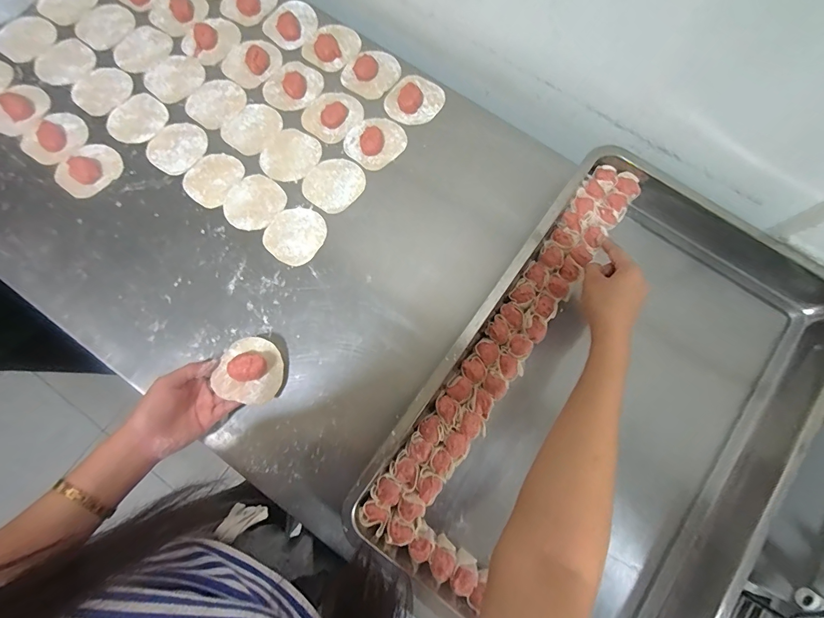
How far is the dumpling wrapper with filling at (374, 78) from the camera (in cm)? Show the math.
Opposite edges: (391, 55), (353, 93)
Actual size ≈ 8.3 cm
Size in the image = √((391 - 353)² + (93 - 55)²) = 54 px
Focal length ≈ 390 px
Depth = focal length · actual size / size in the image = 390 · 8.3 / 54 = 59.9 cm
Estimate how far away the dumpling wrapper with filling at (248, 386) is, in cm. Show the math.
Opposite edges: (210, 376), (284, 376)
Actual size ≈ 8.9 cm
Size in the image = 284 - 210 = 74 px
Depth = focal length · actual size / size in the image = 390 · 8.9 / 74 = 46.9 cm
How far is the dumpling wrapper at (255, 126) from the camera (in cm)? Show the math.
Opposite edges: (270, 107), (233, 148)
Actual size ≈ 8.3 cm
Size in the image = √((270 - 233)² + (148 - 107)²) = 55 px
Depth = focal length · actual size / size in the image = 390 · 8.3 / 55 = 58.9 cm
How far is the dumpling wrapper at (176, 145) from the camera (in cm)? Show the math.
Opposite edges: (198, 126), (156, 168)
Actual size ≈ 8.7 cm
Size in the image = √((198 - 156)² + (168 - 126)²) = 59 px
Depth = focal length · actual size / size in the image = 390 · 8.7 / 59 = 57.5 cm
